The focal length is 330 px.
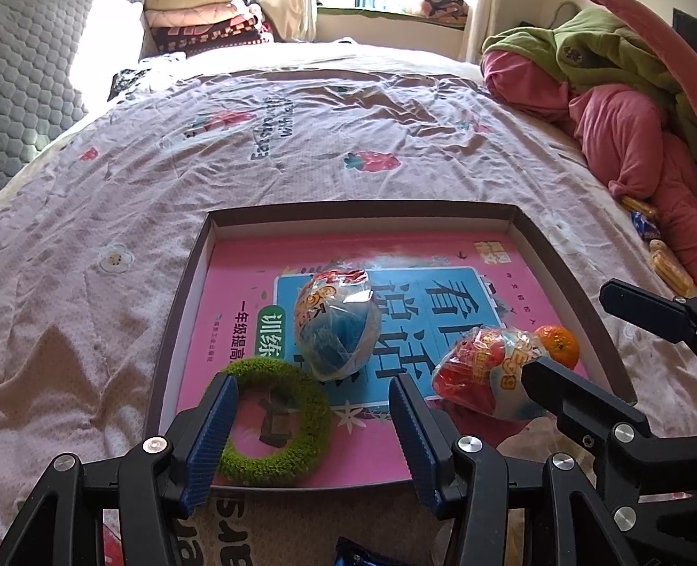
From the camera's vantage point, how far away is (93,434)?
153 millimetres

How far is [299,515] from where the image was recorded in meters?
0.14

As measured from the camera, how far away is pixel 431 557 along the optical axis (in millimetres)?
122

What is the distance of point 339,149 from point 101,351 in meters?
0.36

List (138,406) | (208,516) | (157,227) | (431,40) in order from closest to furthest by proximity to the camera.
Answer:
(208,516), (138,406), (157,227), (431,40)

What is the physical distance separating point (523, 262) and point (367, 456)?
0.22m

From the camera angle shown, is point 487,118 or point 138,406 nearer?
point 138,406

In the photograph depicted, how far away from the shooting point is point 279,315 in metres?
0.23

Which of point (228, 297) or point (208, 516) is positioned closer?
point (208, 516)

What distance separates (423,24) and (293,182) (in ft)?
9.02

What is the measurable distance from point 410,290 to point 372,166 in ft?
0.68

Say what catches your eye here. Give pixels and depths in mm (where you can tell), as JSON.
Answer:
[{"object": "pink book", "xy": [247, 270], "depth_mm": 257}, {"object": "orange", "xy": [557, 345], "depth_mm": 178}, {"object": "blue wrapped toy egg", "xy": [338, 324], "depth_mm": 162}, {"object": "fuzzy green ring", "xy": [300, 383]}, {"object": "shallow dark box", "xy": [365, 209], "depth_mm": 290}, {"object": "red-and-blue wrapped egg", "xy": [477, 377], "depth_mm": 159}]

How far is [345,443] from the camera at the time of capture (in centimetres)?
16.6

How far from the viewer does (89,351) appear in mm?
187

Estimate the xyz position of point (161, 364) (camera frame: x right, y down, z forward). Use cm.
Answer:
(-10.7, 4.7, 16.4)

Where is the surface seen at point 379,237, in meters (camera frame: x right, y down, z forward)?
(0.028, -0.041, 0.292)

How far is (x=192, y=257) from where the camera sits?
227 mm

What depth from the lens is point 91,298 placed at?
21.1 centimetres
